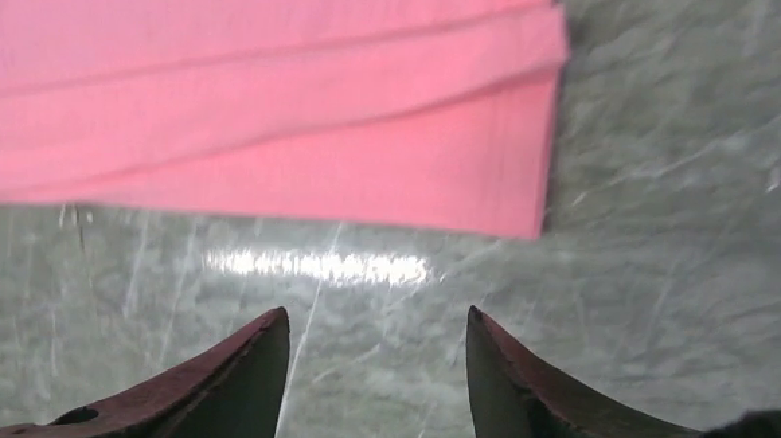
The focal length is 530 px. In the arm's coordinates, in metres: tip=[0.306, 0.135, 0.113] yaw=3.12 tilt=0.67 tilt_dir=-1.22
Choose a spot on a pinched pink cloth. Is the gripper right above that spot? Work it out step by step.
Pinched pink cloth: pixel (360, 79)
Going straight down, the gripper lands at: (446, 244)
Error right in the picture ≈ -0.039 m
Error up in the picture ≈ 0.072 m
Picture right, in the arm's axes = (cos(yaw), sin(yaw)) = (cos(3.12), sin(3.12)) = (-1.000, 0.022)
Picture up, in the arm's axes = (-sin(yaw), cos(yaw)) = (-0.022, -1.000)
Move = error right × picture right + error up × picture up = -0.039 × (-1.000, 0.022) + 0.072 × (-0.022, -1.000) = (0.037, -0.073) m
Target = tip + move = (0.306, 0.135) + (0.037, -0.073) = (0.343, 0.062) m
Distance to move = √(0.037² + (-0.073)²) = 0.082 m
Lined up (within 0.02 m)? 0.082 ≥ 0.02, so no
